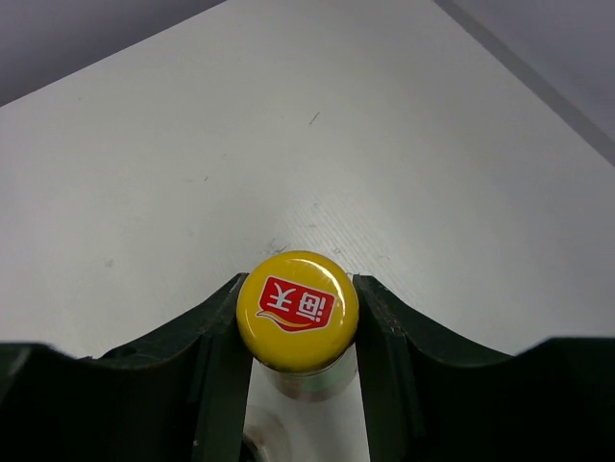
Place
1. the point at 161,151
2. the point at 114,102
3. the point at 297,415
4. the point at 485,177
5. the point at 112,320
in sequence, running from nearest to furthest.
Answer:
the point at 297,415
the point at 112,320
the point at 485,177
the point at 161,151
the point at 114,102

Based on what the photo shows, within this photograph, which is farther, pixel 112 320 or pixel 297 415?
pixel 112 320

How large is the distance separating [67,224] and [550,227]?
40.8 cm

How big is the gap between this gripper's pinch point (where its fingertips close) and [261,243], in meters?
0.17

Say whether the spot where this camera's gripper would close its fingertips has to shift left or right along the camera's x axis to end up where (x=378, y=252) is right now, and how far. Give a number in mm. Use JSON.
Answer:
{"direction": "right", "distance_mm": 59}

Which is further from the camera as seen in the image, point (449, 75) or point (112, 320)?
point (449, 75)

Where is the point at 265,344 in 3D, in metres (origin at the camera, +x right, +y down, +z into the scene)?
(-0.008, 0.024, 0.079)

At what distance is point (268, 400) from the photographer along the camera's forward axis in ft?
0.27

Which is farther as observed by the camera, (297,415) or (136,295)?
(136,295)

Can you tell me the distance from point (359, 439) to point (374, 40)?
40.6 cm

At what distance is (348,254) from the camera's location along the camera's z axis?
30.5 centimetres

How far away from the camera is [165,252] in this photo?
314 millimetres

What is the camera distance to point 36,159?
14.03 inches

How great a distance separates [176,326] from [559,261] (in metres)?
0.31

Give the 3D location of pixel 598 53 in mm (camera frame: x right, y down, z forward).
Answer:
(256, -153, 326)

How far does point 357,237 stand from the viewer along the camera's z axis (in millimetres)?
310

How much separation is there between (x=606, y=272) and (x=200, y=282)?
1.040ft

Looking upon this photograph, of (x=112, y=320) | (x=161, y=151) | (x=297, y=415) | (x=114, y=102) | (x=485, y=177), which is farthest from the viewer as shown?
(x=114, y=102)

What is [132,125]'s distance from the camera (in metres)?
0.36

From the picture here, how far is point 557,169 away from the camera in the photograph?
1.060 feet

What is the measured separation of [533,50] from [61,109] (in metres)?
0.48

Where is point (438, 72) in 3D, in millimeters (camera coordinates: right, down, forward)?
(132, -153, 369)

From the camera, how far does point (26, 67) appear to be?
40.7cm

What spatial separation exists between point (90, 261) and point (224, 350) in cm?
29.1

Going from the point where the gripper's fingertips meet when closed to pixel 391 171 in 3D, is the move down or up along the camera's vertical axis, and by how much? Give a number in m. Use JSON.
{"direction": "up", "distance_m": 0.071}

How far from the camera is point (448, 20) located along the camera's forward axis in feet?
1.29

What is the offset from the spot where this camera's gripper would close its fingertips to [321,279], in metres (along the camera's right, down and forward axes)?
(0.005, -0.007, -0.044)
